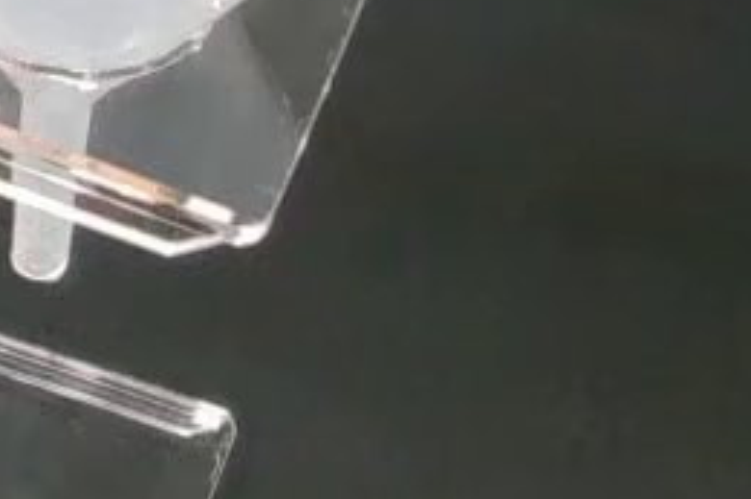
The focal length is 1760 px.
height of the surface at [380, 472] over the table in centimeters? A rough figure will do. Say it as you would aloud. Zero centimetres
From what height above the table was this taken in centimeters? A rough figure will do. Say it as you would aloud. Thirty-seven centimetres
